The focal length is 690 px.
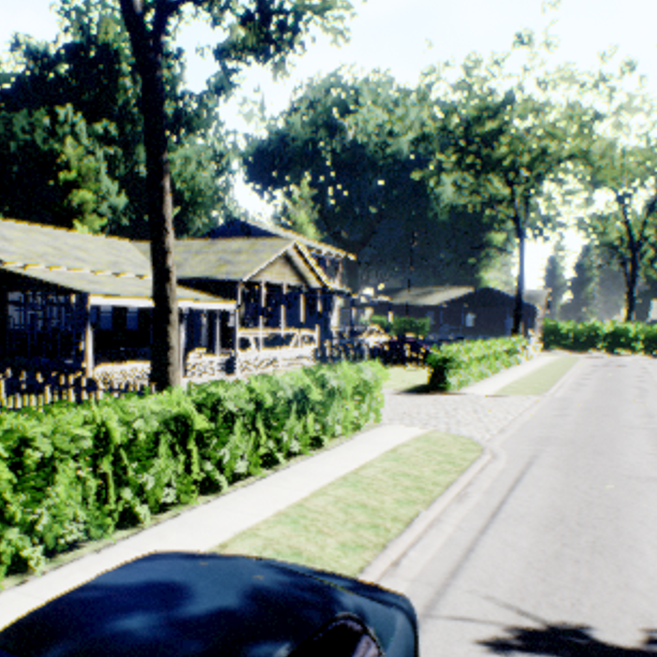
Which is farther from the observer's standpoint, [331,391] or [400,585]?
[331,391]

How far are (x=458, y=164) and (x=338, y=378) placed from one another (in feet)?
160

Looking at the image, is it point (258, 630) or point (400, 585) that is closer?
point (258, 630)

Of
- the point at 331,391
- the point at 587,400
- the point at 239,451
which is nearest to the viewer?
the point at 239,451

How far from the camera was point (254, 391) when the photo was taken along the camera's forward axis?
12665 mm

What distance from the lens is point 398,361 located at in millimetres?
42466

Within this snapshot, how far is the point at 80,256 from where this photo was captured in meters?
30.4

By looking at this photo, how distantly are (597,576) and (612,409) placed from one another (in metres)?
19.5

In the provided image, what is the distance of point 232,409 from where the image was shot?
11202 millimetres

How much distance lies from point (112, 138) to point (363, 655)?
69.0 m

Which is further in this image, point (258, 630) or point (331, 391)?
point (331, 391)

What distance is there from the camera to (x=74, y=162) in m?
56.1

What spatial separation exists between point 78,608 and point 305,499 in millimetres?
8157

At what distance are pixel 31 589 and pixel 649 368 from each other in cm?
5335

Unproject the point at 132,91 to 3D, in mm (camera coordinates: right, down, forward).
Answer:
(-18925, -21628, 68545)

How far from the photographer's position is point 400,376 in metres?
36.7

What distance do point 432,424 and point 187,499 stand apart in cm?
1153

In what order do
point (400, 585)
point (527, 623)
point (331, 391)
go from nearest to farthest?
point (527, 623)
point (400, 585)
point (331, 391)

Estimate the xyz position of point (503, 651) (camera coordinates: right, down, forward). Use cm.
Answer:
(169, 314, 646)

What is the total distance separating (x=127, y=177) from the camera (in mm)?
70766

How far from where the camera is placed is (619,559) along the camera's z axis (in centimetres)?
955

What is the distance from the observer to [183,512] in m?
9.92

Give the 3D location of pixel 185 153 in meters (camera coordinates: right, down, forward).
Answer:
(-12.87, -14.72, 63.27)
